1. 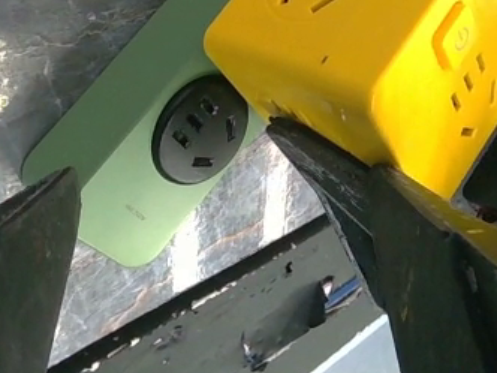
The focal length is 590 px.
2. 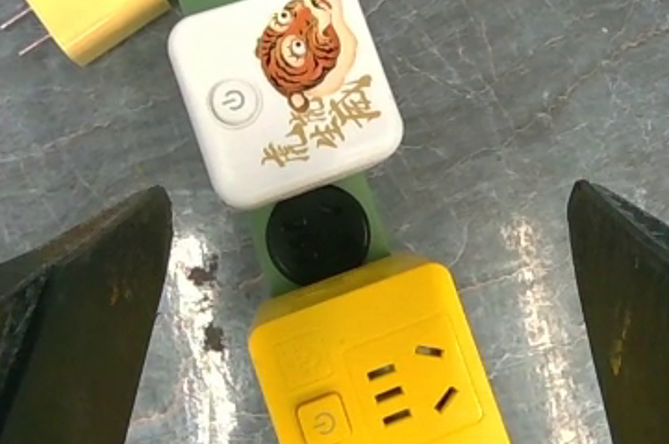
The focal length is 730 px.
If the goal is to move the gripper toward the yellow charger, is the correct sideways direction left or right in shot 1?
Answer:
Right
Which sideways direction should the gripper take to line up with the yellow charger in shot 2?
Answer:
Left
